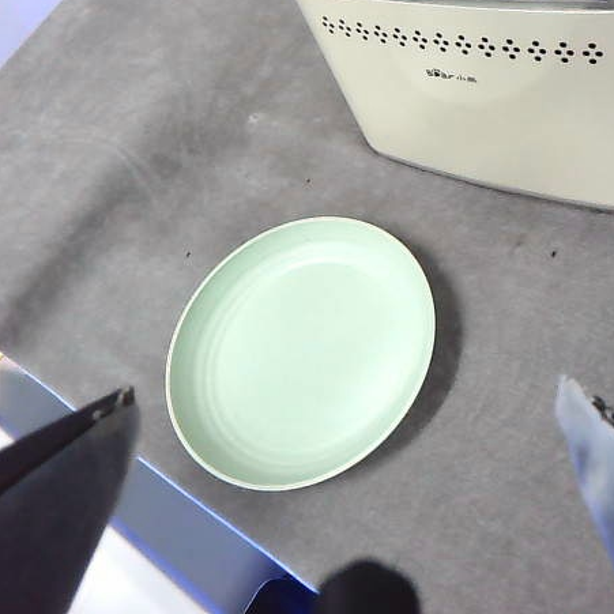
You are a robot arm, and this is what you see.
Question: If the gripper moved a little to the right in this view, would it get closer to the toaster?
Answer: yes

Question: Starting at the middle of the photo, does the path to the toaster head away from or towards the right border?
Answer: towards

